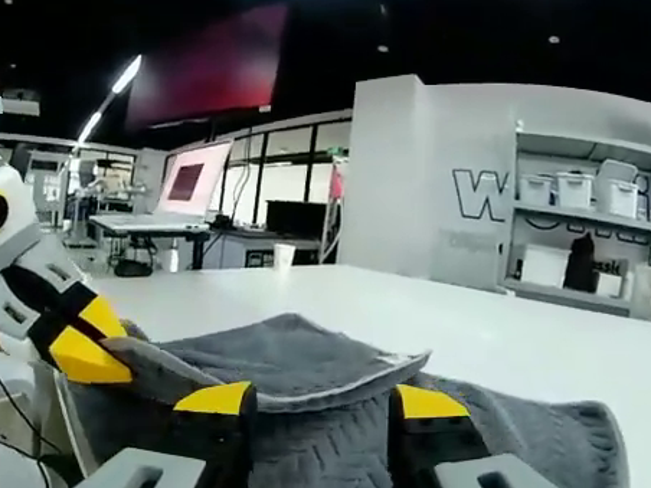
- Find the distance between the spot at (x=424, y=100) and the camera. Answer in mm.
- 2814 mm
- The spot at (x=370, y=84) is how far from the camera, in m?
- 3.063 m
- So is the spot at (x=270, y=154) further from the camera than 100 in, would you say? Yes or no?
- yes
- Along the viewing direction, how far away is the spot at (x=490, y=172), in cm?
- 243.8 cm
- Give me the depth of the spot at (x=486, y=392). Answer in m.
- 0.272 m
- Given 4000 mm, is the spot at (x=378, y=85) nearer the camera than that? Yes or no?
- yes
